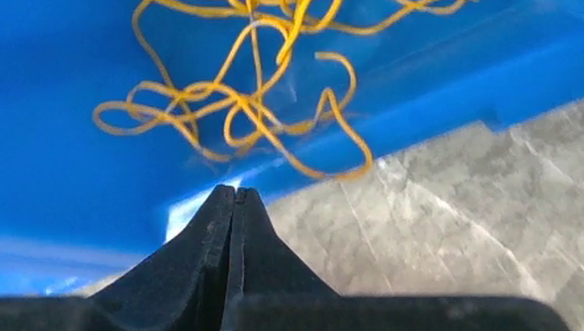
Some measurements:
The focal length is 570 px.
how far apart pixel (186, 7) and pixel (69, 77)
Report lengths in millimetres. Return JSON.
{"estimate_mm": 53}

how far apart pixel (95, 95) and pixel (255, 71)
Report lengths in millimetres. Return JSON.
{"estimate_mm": 57}

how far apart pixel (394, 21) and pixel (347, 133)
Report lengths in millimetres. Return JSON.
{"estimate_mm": 57}

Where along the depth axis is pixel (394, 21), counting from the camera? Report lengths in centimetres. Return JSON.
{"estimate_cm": 18.6}

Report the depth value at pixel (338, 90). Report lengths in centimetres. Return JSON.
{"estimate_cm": 19.8}

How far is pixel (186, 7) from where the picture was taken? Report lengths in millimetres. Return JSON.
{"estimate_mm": 192}

